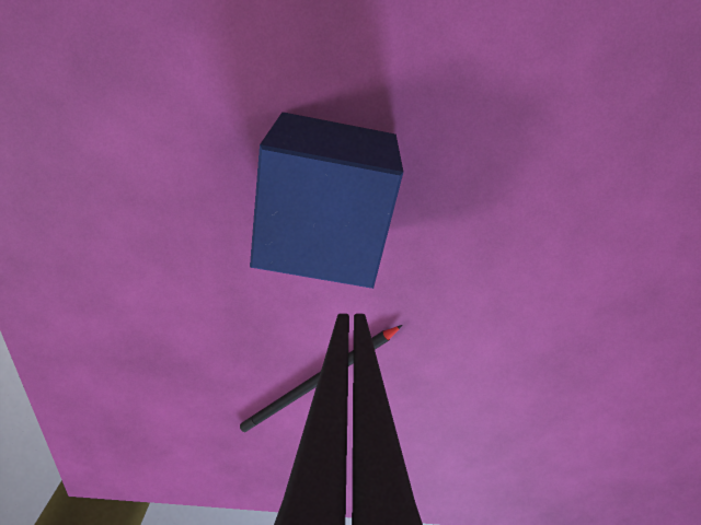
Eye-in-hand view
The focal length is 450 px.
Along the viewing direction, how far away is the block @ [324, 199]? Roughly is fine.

17 centimetres

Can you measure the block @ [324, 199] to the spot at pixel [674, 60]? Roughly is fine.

16 centimetres

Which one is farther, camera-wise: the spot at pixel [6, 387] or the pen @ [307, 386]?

the spot at pixel [6, 387]

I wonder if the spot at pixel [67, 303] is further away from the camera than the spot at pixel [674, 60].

yep

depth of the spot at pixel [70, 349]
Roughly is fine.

29 centimetres

